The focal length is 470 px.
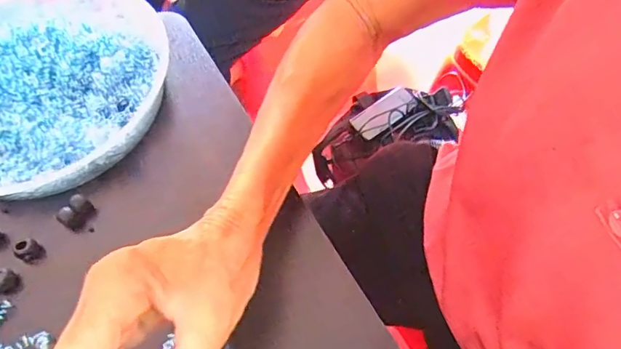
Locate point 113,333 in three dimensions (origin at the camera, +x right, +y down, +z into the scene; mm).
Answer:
(-88, 71, 208)

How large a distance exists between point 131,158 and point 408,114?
1.836 feet

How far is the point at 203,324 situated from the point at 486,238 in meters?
0.221

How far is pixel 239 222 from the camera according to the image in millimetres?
263

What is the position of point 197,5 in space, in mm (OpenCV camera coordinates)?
(-189, -282, 778)

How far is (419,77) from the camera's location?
3.424ft

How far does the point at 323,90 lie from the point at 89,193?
20.9 centimetres

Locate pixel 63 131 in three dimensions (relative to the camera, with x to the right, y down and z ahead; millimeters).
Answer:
(-200, -35, 379)

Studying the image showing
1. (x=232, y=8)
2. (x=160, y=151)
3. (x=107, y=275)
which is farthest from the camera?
(x=232, y=8)

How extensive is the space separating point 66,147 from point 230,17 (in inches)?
19.20

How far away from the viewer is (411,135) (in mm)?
835

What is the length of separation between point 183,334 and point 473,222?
9.39 inches

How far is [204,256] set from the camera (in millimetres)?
240

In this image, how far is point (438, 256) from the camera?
1.389ft

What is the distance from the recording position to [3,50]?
0.418 meters

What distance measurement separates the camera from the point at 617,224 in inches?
8.74

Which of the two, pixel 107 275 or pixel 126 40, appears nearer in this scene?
pixel 107 275

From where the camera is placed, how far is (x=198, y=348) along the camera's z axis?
0.223 metres

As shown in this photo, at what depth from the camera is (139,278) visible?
0.223 metres

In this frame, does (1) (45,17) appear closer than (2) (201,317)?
No

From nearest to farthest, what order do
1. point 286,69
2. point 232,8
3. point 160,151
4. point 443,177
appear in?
point 286,69 → point 160,151 → point 443,177 → point 232,8

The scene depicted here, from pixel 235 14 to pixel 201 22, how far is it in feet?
0.196

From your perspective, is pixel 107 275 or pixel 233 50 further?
pixel 233 50
